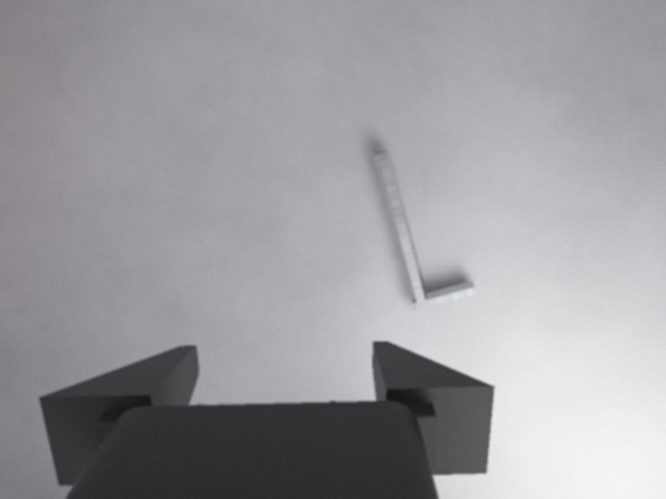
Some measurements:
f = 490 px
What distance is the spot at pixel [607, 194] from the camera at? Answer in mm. 252 mm.
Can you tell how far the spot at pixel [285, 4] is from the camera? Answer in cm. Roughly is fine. 23 cm.
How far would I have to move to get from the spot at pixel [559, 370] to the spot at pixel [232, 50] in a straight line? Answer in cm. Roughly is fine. 25 cm.
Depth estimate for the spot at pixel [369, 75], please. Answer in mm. 236 mm.
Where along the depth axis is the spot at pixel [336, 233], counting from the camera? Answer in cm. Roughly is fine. 26 cm.
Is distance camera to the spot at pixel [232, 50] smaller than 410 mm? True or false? True.
